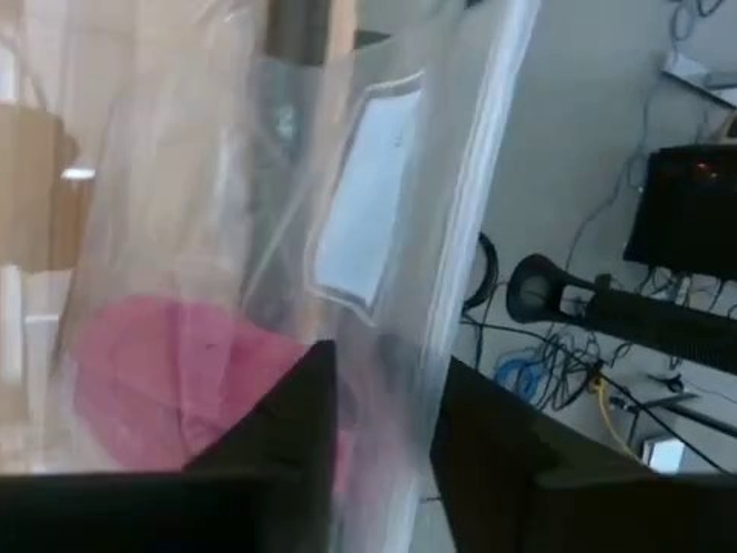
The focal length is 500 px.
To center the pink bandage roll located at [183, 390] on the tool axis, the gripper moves 62 mm to the left and 42 mm down.
